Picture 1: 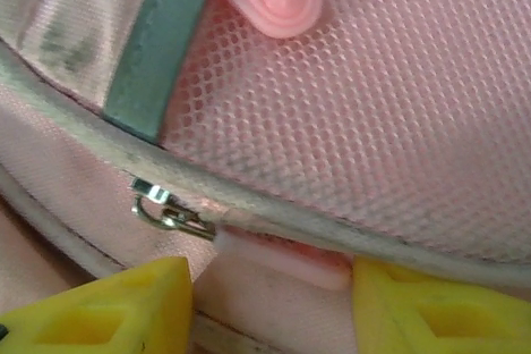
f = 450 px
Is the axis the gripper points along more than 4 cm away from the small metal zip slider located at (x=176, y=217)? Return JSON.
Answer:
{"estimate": false}
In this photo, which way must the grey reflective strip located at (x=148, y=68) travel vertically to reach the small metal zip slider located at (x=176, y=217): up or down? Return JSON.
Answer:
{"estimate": "down"}
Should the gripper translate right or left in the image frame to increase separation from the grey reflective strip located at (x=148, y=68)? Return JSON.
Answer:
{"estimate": "right"}
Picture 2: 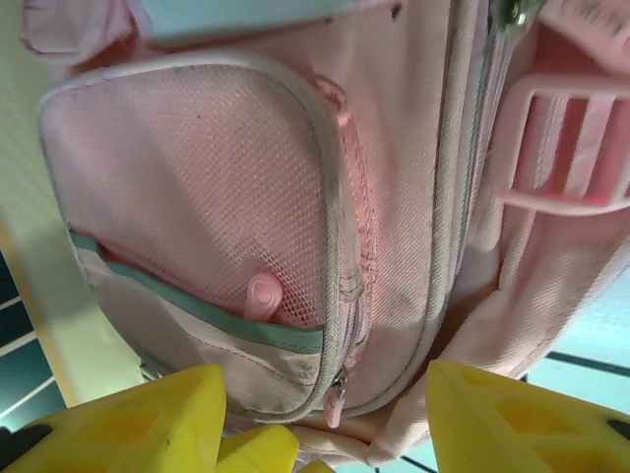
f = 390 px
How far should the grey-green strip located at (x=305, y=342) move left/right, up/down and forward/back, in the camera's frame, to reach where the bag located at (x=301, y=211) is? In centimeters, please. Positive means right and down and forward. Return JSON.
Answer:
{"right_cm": 0, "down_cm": -4, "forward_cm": -1}
